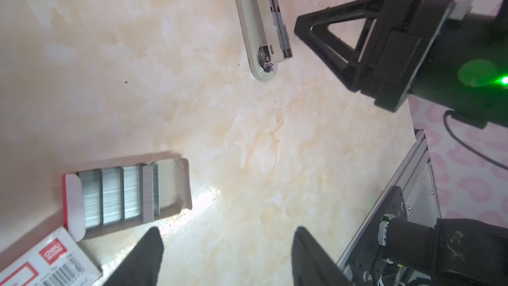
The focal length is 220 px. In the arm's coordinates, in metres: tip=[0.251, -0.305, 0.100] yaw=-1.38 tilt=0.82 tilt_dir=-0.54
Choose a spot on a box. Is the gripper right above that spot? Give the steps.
Box: pixel (30, 278)
Spot straight below the gripper: (156, 198)
Offset right in the image ~ -0.068 m
Offset up in the image ~ -0.030 m
Image right, in the arm's axes = (cos(yaw), sin(yaw)) = (cos(-1.38), sin(-1.38)) = (0.190, -0.982)
Image up, in the arm's axes = (-sin(yaw), cos(yaw)) = (0.982, 0.190)
Move = offset right * image right + offset up * image up = -0.068 * (0.190, -0.982) + (-0.030) * (0.982, 0.190) = (-0.042, 0.061) m
New position = tip + move = (0.251, -0.305) + (-0.042, 0.061) = (0.209, -0.244) m
Distance to move = sqrt((-0.042)**2 + 0.061**2) = 0.074 m
Lined up (within 0.02 m)? 0.074 >= 0.02, so no
